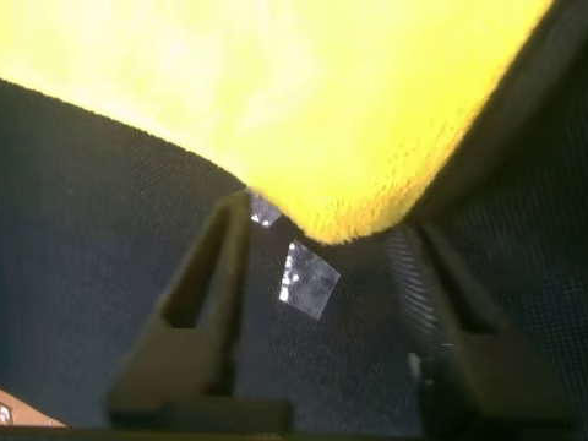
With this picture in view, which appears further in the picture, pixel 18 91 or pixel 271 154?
pixel 18 91

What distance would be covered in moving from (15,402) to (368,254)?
10.72 inches

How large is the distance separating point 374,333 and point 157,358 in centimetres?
8.9

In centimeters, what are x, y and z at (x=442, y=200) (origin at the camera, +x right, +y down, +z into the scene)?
(4.5, -0.6, 12.1)

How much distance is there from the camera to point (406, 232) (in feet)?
0.398

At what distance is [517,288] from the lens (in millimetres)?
122

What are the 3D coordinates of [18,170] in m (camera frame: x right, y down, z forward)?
(-0.128, -0.023, 0.181)

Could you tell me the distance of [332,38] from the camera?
11.4cm

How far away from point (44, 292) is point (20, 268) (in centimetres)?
1.8

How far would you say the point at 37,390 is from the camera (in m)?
0.244

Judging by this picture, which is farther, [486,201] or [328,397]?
[328,397]

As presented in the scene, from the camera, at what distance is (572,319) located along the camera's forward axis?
0.389 ft

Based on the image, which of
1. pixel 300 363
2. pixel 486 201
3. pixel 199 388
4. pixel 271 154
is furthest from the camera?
pixel 300 363

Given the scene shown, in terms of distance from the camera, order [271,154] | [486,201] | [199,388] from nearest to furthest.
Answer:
[199,388]
[486,201]
[271,154]

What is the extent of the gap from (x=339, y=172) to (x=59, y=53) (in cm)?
11.2

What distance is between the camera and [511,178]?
0.366ft

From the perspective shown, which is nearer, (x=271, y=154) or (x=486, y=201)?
(x=486, y=201)

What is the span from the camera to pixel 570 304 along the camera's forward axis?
4.63 inches

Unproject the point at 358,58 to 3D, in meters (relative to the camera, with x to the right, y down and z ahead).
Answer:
(0.018, -0.047, 0.115)

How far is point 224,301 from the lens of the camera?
91 mm

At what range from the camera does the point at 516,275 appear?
12.0 centimetres

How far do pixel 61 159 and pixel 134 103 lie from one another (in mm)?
53

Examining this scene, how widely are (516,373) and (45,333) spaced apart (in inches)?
9.21
